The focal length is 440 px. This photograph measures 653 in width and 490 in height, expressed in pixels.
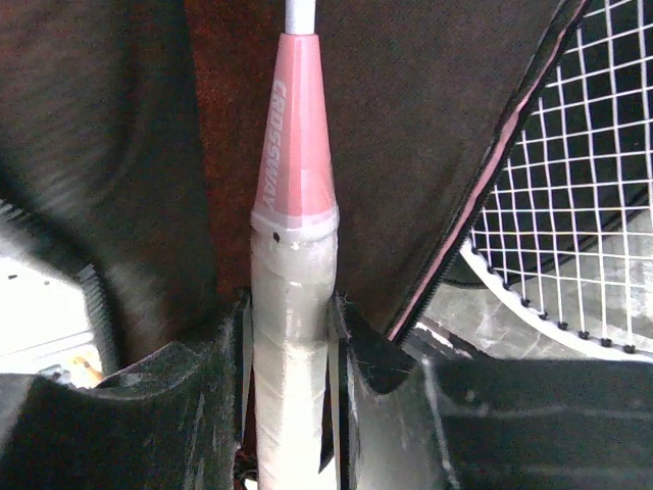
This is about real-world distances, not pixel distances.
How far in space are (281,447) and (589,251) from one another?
0.466 ft

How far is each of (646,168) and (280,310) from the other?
138 millimetres

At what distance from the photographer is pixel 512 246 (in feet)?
0.671

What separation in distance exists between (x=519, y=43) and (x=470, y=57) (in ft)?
0.045

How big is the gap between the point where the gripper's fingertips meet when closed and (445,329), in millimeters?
146

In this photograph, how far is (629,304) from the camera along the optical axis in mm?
177

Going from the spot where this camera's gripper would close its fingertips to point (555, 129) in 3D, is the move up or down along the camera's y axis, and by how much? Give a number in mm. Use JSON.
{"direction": "up", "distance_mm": 65}

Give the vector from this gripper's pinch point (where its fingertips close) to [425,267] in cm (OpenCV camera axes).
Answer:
(4.7, -0.9, 1.8)

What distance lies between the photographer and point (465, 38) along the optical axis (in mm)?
126

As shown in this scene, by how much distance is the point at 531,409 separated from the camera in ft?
0.104

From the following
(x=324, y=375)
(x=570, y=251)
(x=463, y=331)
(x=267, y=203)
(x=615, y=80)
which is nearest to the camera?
(x=267, y=203)

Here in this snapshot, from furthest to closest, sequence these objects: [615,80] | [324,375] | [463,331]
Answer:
[463,331] → [615,80] → [324,375]

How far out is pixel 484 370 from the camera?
34 millimetres

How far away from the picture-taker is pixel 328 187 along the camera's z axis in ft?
0.378

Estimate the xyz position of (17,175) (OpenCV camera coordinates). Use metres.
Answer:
(-0.046, -0.010, 0.064)

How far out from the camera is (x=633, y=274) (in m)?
0.173

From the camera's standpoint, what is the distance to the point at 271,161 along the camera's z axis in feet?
0.352

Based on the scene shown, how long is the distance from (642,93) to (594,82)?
0.056 feet

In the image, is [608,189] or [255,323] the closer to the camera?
[255,323]

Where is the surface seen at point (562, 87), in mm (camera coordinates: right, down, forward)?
(93, -62, 175)

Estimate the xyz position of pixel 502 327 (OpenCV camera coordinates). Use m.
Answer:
(0.091, 0.043, 0.232)

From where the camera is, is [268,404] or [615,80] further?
[615,80]

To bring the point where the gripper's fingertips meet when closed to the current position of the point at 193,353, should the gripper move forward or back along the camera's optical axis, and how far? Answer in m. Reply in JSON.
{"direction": "back", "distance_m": 0.062}

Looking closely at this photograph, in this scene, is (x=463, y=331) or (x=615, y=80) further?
(x=463, y=331)

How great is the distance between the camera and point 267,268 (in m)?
0.122

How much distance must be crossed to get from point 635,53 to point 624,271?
0.261 feet

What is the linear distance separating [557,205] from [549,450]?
17.8 centimetres
